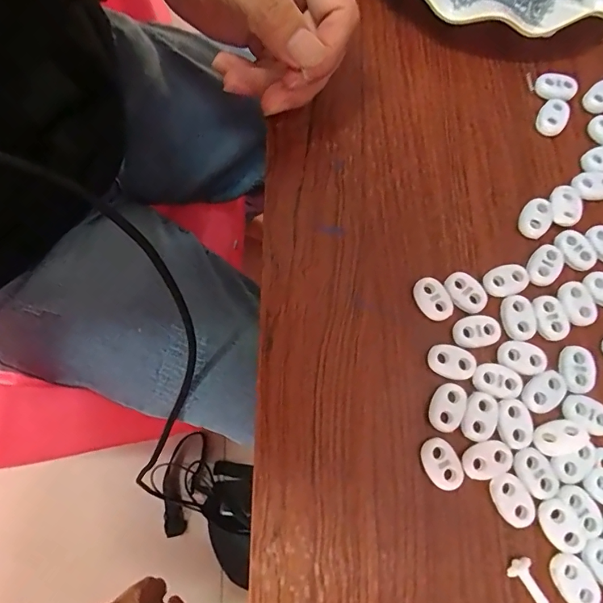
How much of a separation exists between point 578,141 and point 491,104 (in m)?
0.053

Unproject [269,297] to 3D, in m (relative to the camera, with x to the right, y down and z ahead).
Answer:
(-0.016, -0.002, 0.219)

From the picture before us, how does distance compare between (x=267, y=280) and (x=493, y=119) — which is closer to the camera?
(x=267, y=280)

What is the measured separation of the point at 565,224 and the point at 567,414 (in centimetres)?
9.7

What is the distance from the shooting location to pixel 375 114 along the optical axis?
24.4cm

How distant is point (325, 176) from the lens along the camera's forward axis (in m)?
0.235

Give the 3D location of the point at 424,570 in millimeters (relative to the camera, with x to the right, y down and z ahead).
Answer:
(54, 117, 186)

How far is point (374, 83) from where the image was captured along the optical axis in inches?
9.98

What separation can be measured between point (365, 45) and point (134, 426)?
1.248 feet

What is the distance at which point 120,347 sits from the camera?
1.067 feet

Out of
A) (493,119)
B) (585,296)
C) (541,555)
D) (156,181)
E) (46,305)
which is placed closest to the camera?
(541,555)

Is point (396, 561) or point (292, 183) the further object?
point (292, 183)

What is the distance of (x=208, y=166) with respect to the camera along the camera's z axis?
0.418 m

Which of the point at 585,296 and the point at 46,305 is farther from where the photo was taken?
the point at 46,305

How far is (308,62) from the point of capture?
0.192 meters

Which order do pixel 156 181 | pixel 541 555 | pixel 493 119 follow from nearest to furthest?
1. pixel 541 555
2. pixel 493 119
3. pixel 156 181

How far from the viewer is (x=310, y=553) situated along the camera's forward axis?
0.620 ft

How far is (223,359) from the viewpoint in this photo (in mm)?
316

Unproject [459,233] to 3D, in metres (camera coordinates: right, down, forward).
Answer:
(0.084, -0.036, 0.227)

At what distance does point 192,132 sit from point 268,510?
0.338 m

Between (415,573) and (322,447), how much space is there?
0.215 ft

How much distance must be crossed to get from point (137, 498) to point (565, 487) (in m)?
0.643

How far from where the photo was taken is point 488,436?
19.8cm
